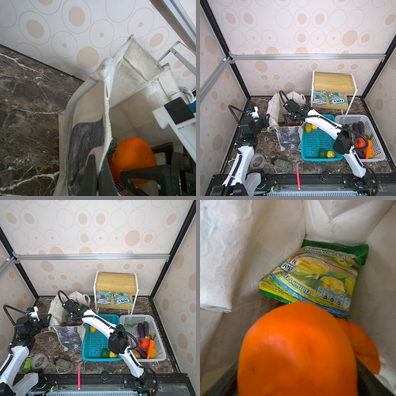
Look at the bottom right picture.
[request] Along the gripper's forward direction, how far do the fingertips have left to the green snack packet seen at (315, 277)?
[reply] 8.2 cm from the fingertips.
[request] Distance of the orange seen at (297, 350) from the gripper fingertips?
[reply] The orange seen at (297, 350) is 4.0 cm away.
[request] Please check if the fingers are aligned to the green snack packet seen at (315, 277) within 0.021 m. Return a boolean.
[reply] False
